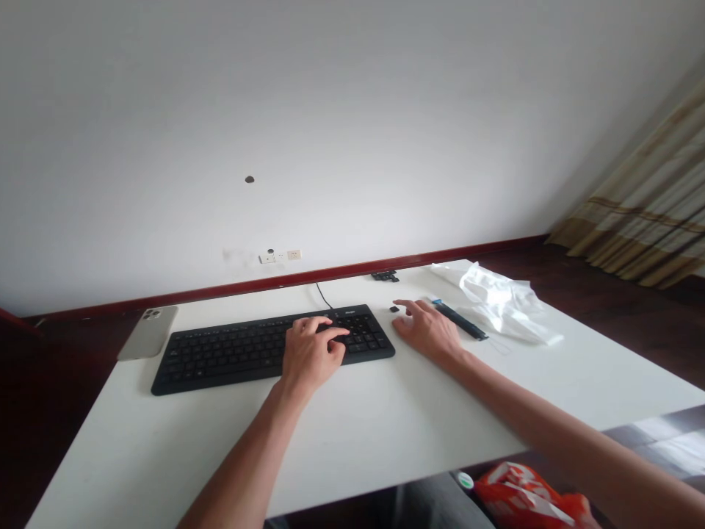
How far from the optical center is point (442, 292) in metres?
0.604

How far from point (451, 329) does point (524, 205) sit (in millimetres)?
1629

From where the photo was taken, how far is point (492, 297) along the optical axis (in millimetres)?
587

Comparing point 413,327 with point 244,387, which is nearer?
point 244,387

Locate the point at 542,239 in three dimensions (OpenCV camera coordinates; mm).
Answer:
(1539, -279, 2296)

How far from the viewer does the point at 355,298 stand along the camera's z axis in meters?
0.564

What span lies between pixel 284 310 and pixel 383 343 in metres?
0.229

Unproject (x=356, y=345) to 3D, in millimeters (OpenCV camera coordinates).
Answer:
(5, 198, 433)

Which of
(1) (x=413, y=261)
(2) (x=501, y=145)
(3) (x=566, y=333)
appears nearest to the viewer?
(3) (x=566, y=333)

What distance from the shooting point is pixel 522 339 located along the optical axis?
1.611ft

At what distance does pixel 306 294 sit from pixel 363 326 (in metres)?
0.175

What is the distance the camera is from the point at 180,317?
475 millimetres

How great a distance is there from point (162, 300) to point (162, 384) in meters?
1.468

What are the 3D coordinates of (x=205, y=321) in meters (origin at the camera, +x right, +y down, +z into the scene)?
(-0.347, 0.179, 0.480)

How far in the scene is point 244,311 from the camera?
51.8cm

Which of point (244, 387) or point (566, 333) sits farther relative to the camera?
point (566, 333)

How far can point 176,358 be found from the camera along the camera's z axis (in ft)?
1.214

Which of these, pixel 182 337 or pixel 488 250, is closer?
pixel 182 337

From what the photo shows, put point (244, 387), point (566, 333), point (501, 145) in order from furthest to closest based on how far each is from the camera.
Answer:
point (501, 145) > point (566, 333) > point (244, 387)

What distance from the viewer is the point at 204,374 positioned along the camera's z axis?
351mm

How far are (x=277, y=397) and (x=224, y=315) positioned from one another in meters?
0.296

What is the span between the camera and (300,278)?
1617mm

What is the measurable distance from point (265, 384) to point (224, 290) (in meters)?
1.305
